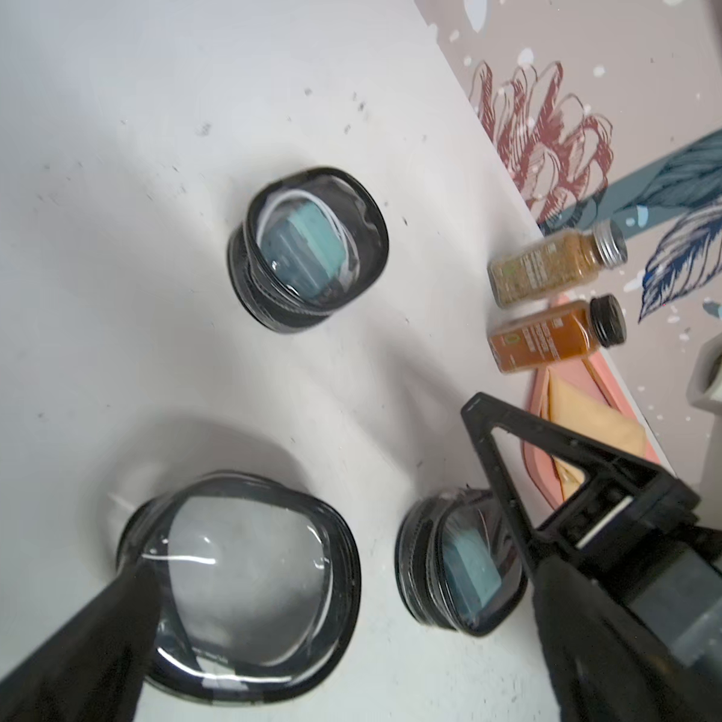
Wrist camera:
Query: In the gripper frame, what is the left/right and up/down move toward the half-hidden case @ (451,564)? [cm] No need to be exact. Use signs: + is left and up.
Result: (-7, -14)
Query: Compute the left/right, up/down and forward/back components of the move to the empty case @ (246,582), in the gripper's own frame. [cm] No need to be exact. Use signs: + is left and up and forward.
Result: (5, -10, 7)
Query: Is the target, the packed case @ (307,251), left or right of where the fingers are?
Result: left
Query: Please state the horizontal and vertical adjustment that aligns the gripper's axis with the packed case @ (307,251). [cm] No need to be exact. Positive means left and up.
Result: (2, 3)
